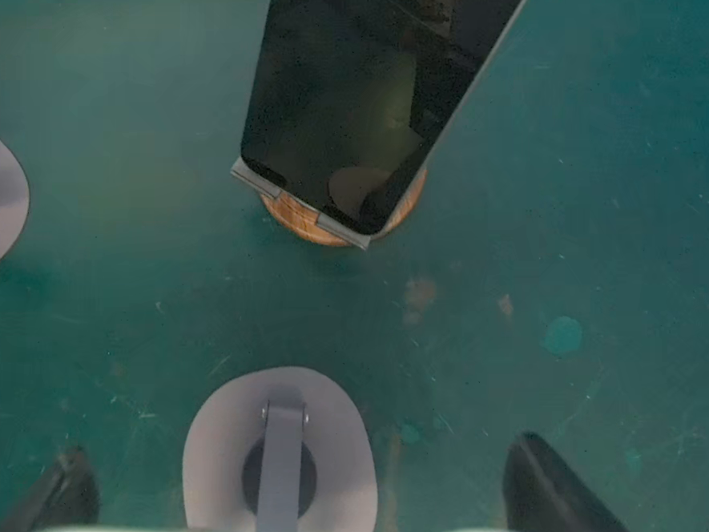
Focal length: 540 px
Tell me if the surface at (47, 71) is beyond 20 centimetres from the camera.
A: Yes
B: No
A
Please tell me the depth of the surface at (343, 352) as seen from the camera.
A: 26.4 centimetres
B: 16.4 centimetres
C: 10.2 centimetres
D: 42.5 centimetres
A
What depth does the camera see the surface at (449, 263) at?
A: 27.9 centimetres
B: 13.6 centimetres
A
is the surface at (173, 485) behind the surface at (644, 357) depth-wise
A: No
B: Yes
A
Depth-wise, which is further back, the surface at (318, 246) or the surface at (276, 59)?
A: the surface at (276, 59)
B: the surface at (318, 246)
B
